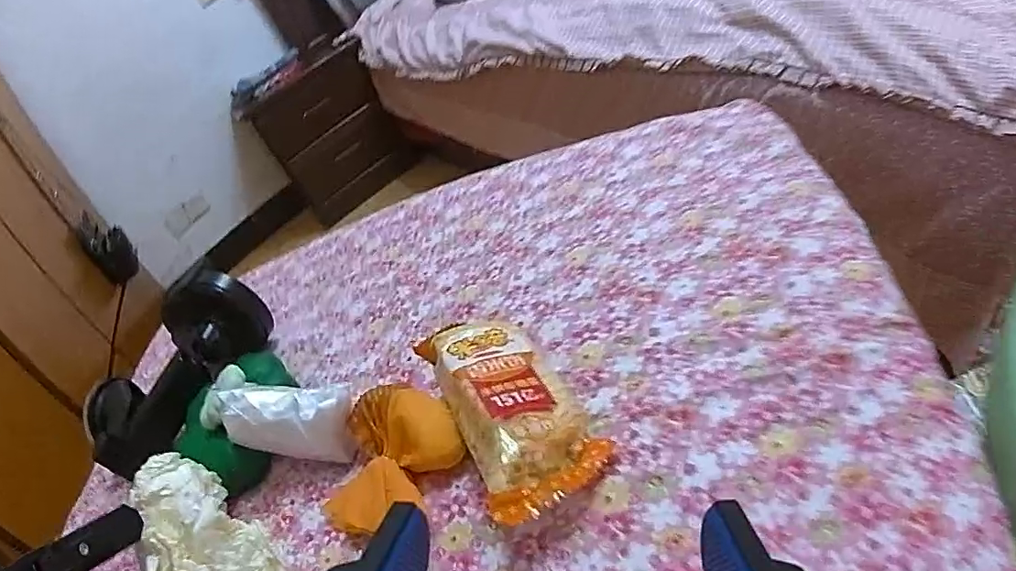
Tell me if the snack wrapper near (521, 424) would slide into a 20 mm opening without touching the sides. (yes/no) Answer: No
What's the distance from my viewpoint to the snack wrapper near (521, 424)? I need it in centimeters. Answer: 19.2 cm
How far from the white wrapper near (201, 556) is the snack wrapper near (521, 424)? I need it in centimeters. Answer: 14.5 cm
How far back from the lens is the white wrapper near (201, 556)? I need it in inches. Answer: 7.3 in
